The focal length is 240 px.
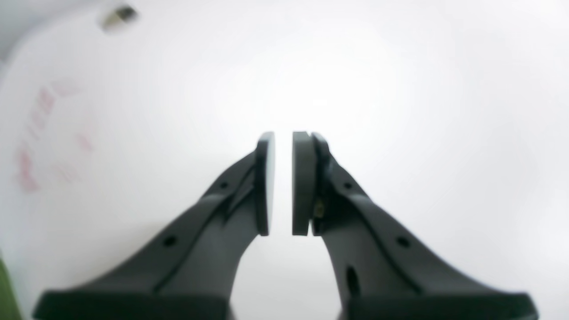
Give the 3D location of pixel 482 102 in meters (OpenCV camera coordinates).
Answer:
(0.160, -0.050, 0.199)

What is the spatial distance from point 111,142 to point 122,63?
0.130 m

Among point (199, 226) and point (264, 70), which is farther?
point (264, 70)

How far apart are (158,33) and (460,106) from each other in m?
0.379

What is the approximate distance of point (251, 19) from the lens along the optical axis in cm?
31.0

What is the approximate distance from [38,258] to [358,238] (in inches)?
11.83

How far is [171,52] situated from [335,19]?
0.209m

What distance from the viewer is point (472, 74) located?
8.26 inches

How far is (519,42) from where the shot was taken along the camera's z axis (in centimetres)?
21.4

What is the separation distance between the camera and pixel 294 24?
0.286 m

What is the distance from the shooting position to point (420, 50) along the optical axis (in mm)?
234

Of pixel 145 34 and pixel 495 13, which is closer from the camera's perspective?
pixel 495 13

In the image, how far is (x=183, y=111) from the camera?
0.853ft

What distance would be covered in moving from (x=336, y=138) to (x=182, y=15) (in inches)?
12.09

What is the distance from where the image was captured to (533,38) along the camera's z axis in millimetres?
213

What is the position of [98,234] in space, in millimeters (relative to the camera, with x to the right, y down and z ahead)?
(-174, 65, 218)

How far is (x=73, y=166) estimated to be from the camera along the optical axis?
0.260m

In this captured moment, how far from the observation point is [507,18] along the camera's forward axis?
0.229m

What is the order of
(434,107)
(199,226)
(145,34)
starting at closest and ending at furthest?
(199,226) < (434,107) < (145,34)

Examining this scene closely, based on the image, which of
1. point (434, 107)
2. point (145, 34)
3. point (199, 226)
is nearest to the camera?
point (199, 226)

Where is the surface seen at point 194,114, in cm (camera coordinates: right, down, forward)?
(-10.1, -5.0, 25.5)

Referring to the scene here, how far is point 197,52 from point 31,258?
0.271m
